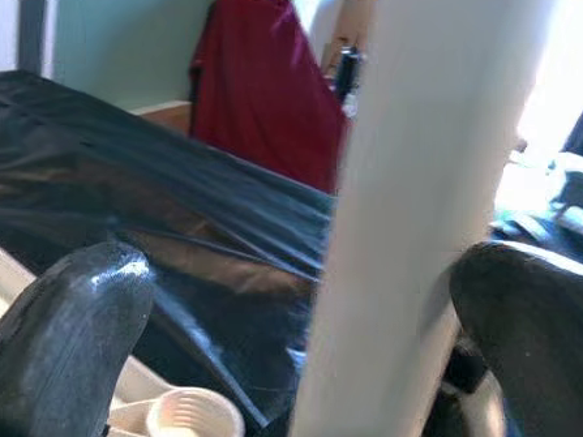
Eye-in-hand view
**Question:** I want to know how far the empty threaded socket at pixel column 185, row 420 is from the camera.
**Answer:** roughly 30.3 cm

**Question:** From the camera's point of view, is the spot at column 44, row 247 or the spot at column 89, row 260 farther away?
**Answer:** the spot at column 44, row 247

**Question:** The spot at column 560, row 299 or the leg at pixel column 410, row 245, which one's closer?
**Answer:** the spot at column 560, row 299

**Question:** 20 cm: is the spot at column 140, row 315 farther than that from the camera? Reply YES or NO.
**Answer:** NO

